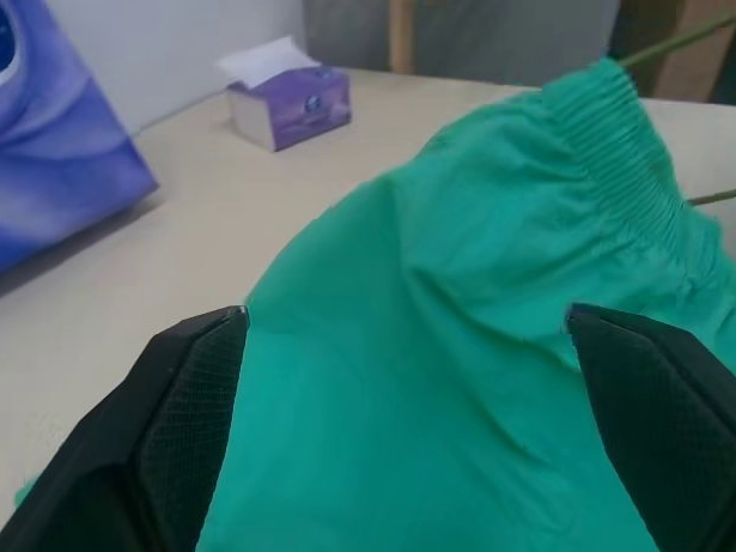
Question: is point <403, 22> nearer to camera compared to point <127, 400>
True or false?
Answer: False.

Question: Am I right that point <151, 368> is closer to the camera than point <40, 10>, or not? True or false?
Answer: True.

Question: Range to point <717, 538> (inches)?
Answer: About 2.5 inches.

